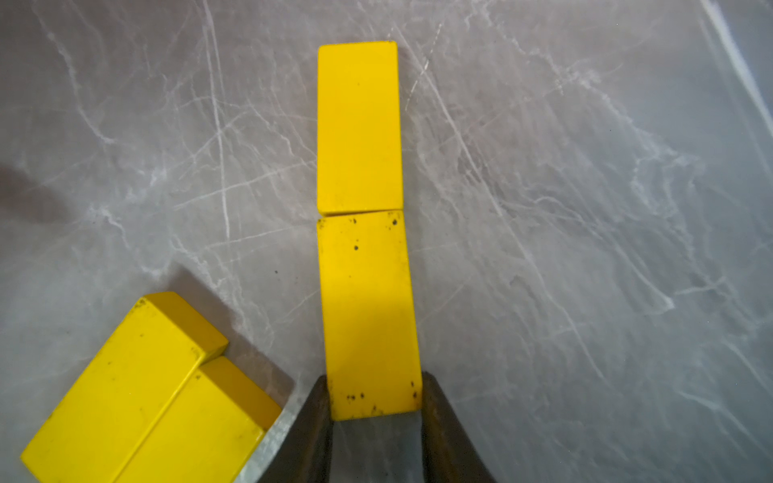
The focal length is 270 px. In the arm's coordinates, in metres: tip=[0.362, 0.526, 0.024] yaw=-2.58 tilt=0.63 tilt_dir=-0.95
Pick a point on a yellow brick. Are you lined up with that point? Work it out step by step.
Yellow brick: at (367, 309)
Where the gripper would land, going straight down: (379, 390)
Error right in the image ≈ -0.004 m
Error up in the image ≈ 0.026 m
Image right, in the arm's axes = (cos(yaw), sin(yaw)) = (cos(-2.58), sin(-2.58)) = (-0.846, -0.533)
Image up, in the arm's axes = (-sin(yaw), cos(yaw)) = (0.533, -0.846)
Move = error right * image right + error up * image up = -0.004 * (-0.846, -0.533) + 0.026 * (0.533, -0.846) = (0.017, -0.020) m
New position = tip + move = (0.362, 0.526) + (0.017, -0.020) = (0.379, 0.506) m
Length of the move = sqrt(0.017^2 + (-0.020)^2) = 0.026 m
Lined up (within 0.02 m)? 0.026 >= 0.02, so no
